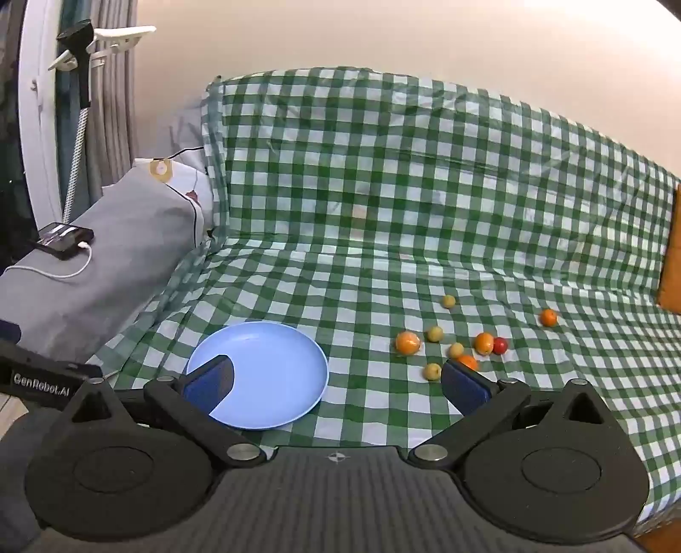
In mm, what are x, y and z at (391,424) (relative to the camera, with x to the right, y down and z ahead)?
(69, 182, 381)

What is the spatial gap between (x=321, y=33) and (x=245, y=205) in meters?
0.54

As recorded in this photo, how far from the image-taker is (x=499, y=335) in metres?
0.53

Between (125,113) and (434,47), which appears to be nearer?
(434,47)

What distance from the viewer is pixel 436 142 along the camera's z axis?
65.1 cm

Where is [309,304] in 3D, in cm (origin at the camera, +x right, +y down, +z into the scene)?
(-5.2, 3.6, 57.9)

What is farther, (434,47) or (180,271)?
(434,47)

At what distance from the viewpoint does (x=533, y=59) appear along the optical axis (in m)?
0.59

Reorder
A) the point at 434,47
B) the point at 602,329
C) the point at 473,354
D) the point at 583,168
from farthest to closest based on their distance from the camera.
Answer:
the point at 434,47 > the point at 583,168 > the point at 602,329 > the point at 473,354

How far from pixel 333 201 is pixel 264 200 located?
0.540 feet

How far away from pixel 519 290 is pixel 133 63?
138.9 cm

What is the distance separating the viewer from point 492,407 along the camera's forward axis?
72mm

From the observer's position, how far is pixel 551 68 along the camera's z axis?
23.16 inches

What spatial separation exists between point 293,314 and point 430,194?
16.39 inches

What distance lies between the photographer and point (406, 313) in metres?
0.57

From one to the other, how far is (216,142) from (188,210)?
0.19m

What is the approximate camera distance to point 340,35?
26.64 inches

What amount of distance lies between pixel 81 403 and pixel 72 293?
1.356 ft

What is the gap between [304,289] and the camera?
0.61 metres

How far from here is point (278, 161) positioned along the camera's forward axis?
2.295ft

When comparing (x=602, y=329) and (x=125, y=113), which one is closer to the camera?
(x=602, y=329)

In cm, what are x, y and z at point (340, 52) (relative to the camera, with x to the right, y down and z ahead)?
(0.6, -63.7, 70.4)

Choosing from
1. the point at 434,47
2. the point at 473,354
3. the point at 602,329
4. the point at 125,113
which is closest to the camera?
the point at 473,354
